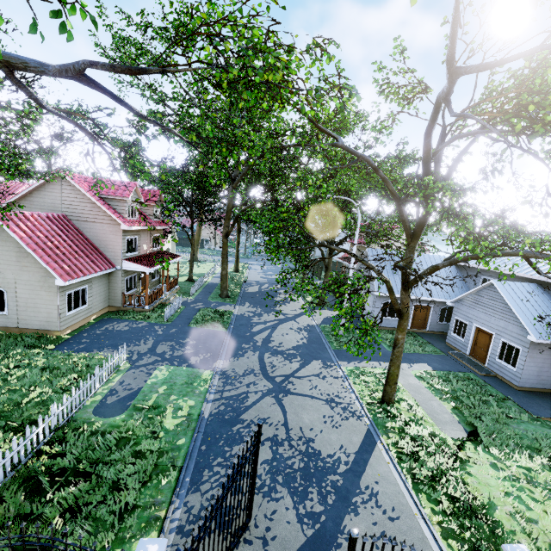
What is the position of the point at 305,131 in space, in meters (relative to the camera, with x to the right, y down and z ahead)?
(1.93, -9.39, 17.94)

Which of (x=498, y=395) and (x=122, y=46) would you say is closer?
(x=498, y=395)

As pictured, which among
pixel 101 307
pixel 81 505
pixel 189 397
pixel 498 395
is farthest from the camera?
pixel 101 307

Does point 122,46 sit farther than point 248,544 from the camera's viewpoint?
Yes

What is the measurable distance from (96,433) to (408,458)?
10.9 meters

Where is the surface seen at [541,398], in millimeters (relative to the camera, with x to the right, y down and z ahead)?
(14137, 6530, 14664)

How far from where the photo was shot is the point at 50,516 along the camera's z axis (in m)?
6.68

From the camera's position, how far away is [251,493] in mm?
6992

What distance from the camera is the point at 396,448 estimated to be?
1038cm

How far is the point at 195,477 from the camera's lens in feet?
27.3

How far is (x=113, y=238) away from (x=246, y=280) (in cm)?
2032

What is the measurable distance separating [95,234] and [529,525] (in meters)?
24.9

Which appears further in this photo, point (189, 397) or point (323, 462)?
point (189, 397)

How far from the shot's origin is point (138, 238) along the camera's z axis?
72.5ft

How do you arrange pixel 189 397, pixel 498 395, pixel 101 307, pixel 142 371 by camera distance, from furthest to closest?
pixel 101 307 → pixel 498 395 → pixel 142 371 → pixel 189 397

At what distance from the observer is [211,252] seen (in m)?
64.1

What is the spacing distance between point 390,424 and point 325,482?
14.1 ft

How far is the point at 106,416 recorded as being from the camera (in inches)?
404

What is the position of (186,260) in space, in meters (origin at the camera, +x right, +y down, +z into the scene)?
(-15.56, -2.63, 48.09)

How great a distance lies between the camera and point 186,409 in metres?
11.2

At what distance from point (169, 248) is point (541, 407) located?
42206mm

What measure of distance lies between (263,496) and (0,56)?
10.8 m

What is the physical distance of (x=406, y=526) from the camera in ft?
24.8
